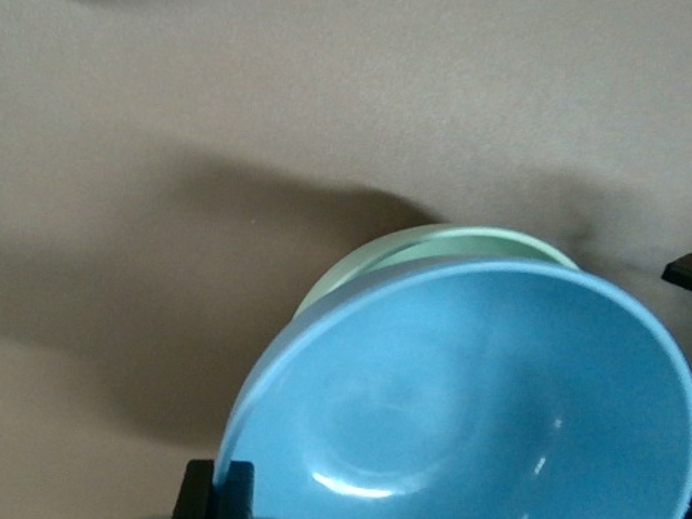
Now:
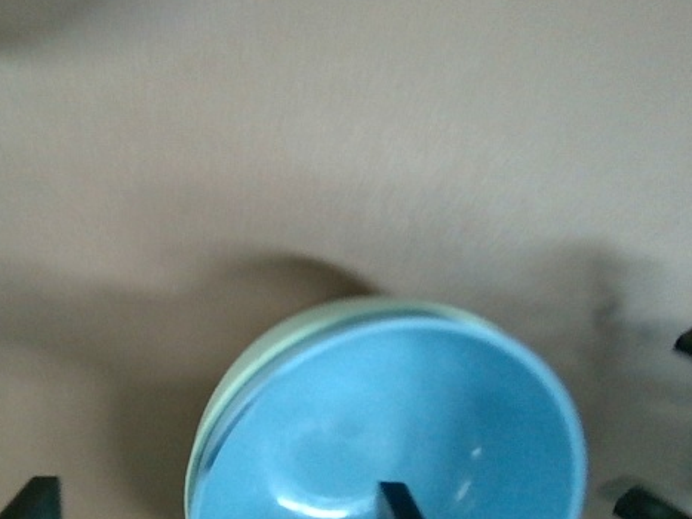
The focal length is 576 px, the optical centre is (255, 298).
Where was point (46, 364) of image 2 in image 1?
[137, 293]
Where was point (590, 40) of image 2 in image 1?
out of view
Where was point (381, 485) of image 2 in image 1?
on the gripper
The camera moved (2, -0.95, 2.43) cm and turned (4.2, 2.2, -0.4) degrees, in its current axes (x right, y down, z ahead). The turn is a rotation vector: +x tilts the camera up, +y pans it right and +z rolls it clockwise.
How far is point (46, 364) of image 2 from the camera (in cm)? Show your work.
Match in image 1: (137, 293)
Lens distortion: small
Without the rotation = (137, 293) rotated by (-4.2, -2.2, 0.4) degrees = (113, 335)
Shift in x = 113 − 46 = 67 px
Pixels from centre = 113 − 255 = -142 px
Depth = (focal length × move right − pixels from centre × move ahead) / shift = (576 × 2 − (-142) × 2.43) / 67 = (1152 − (-345.06)) / 67 = 1497.06 / 67 = 22.3 cm
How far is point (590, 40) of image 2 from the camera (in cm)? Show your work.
Match in image 1: out of view, so can't triangulate
Estimated depth ≈ 21.7 cm
